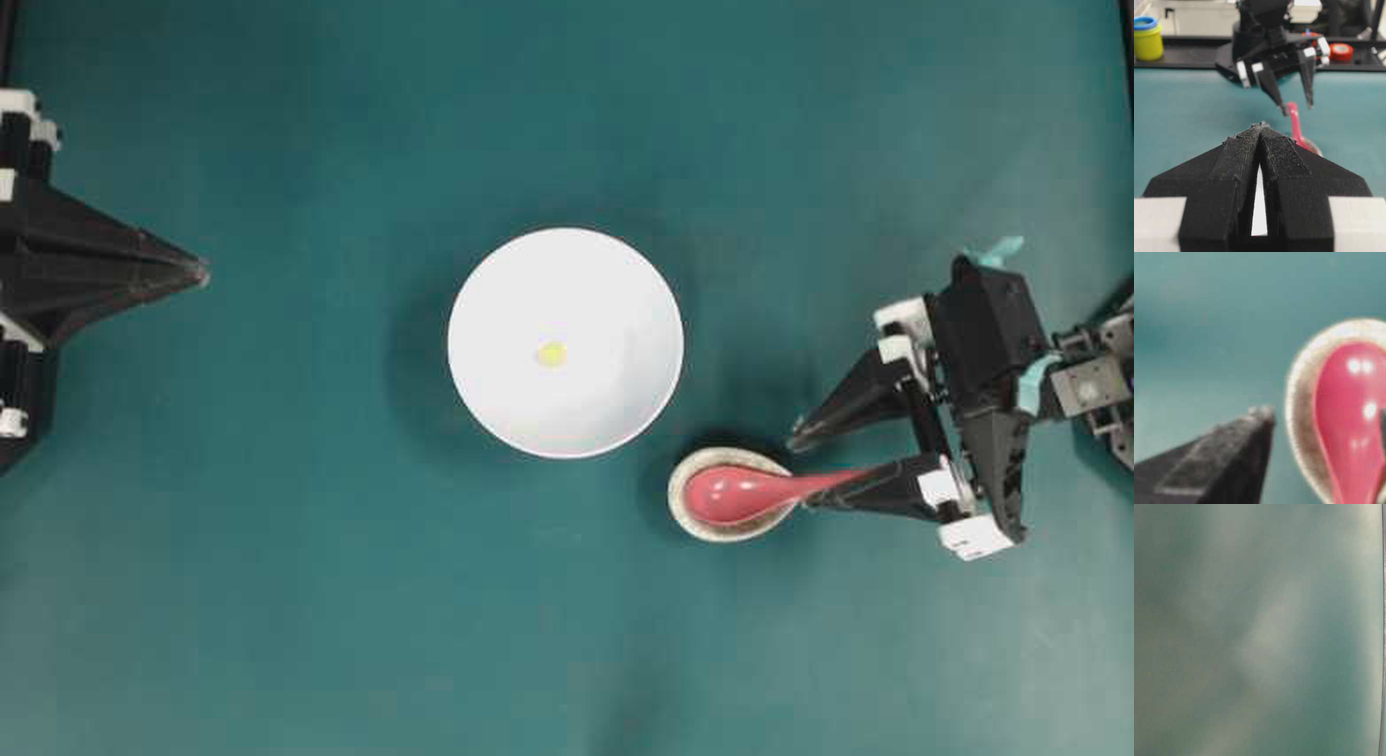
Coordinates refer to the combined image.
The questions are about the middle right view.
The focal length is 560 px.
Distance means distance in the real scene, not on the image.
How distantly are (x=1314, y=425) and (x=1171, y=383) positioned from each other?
99mm

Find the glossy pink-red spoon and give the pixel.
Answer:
(1353, 446)

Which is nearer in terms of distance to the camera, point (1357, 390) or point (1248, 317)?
point (1357, 390)

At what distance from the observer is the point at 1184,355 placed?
0.329 m

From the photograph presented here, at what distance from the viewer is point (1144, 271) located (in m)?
0.373

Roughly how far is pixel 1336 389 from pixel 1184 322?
125mm

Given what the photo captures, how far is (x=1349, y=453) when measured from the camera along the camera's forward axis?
23.9 centimetres

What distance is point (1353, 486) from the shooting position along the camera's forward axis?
227mm

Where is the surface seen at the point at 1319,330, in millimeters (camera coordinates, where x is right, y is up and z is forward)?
(32, 26, 303)

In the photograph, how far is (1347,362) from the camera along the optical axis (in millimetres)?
253

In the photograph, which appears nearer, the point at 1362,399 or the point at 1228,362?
the point at 1362,399

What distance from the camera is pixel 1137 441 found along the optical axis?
0.311 metres

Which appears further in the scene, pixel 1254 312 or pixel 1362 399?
pixel 1254 312

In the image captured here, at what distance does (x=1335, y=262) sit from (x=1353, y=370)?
0.093 metres

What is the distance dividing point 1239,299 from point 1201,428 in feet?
0.272

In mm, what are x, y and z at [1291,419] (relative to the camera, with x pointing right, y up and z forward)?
(14, -19, 254)

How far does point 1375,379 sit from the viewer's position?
24.4 cm

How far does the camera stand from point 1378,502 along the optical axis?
0.729 ft
